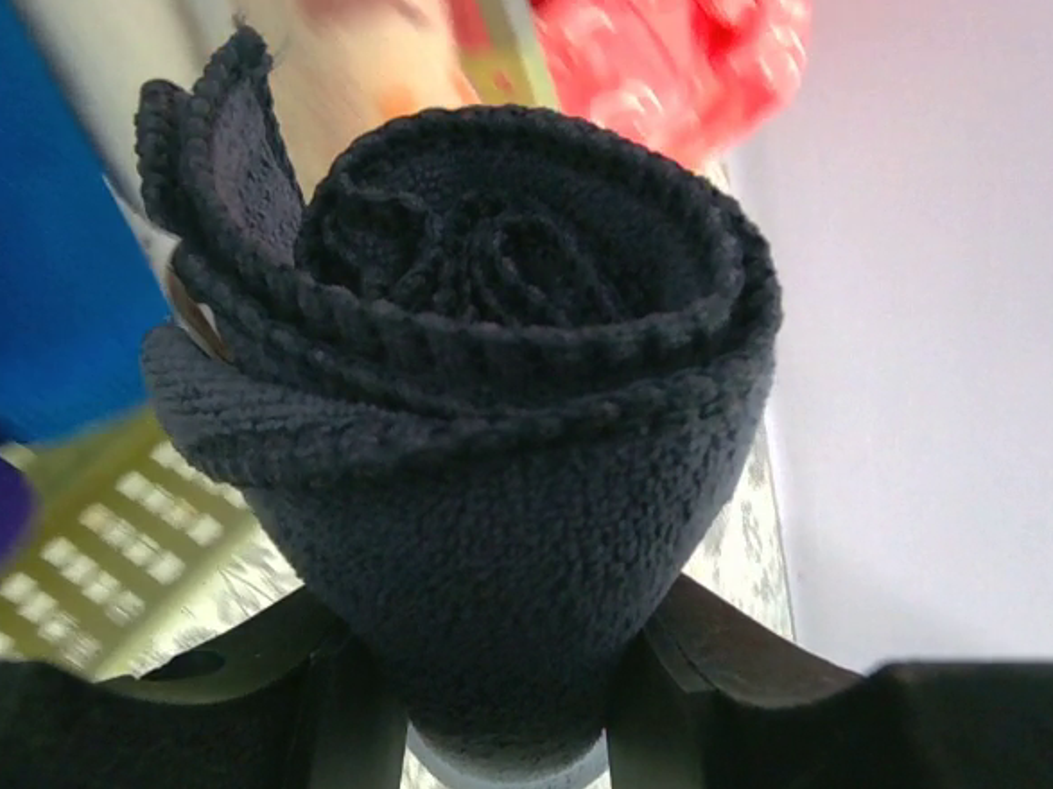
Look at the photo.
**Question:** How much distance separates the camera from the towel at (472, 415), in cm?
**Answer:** From the lens, the towel at (472, 415) is about 6.5 centimeters away.

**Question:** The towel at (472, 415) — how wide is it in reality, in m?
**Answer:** For the towel at (472, 415), the width is 0.059 meters.

